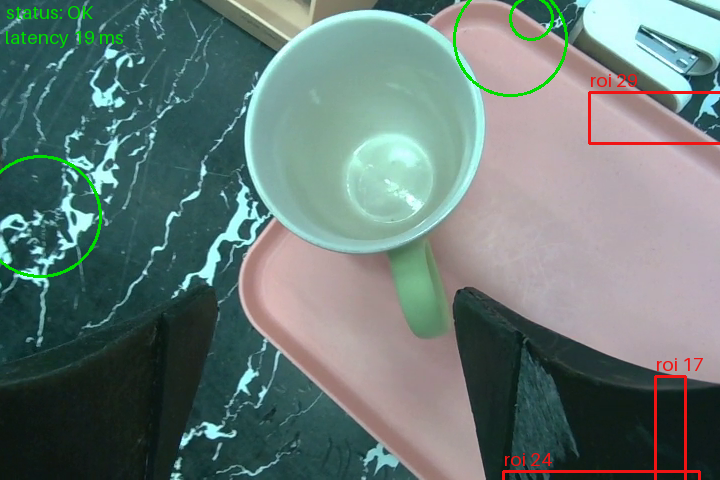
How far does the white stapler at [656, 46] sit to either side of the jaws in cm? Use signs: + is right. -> +15.2
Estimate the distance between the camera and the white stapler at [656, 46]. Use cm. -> 20.2
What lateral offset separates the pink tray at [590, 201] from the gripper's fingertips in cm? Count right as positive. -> +13.1
